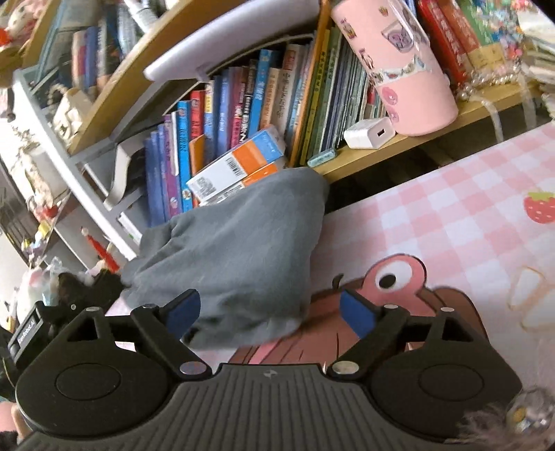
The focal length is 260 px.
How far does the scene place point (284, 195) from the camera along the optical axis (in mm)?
229

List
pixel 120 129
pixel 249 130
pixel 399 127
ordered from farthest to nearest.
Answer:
pixel 120 129
pixel 249 130
pixel 399 127

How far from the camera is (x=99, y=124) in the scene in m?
0.377

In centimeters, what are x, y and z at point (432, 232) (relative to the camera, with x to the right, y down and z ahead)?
(13.1, 0.1, 17.8)

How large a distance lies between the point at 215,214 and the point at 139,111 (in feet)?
1.129

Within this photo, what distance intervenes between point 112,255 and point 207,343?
510mm

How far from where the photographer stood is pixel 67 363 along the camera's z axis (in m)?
0.045

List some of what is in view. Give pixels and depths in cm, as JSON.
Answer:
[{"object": "pink checked desk", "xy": [451, 222], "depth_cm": 17.2}]

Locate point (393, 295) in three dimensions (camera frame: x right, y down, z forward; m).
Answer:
(0.086, 0.044, 0.160)

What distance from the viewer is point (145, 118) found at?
47.4 cm

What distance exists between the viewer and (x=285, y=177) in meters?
0.254

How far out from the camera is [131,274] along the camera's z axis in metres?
0.252

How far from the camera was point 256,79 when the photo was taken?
312 millimetres

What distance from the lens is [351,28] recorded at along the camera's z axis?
0.625ft

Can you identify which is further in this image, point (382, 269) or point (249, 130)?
point (249, 130)

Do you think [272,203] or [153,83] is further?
[153,83]

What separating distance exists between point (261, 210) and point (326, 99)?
0.643ft

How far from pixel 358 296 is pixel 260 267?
2.77 inches
